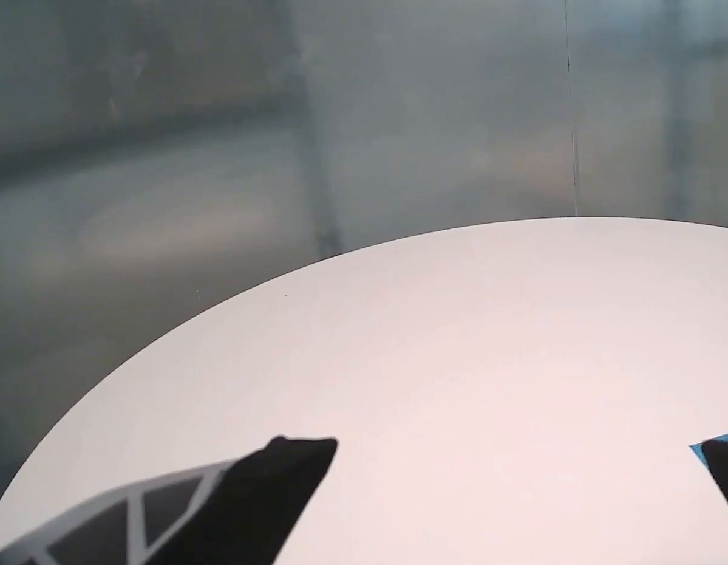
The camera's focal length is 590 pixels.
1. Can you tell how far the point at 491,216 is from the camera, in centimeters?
It's 103.1cm away.
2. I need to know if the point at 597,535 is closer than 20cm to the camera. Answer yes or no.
No.
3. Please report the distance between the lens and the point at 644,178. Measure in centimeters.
It's 109.4cm away.
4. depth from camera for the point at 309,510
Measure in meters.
The camera is 0.419m from the point at 309,510.
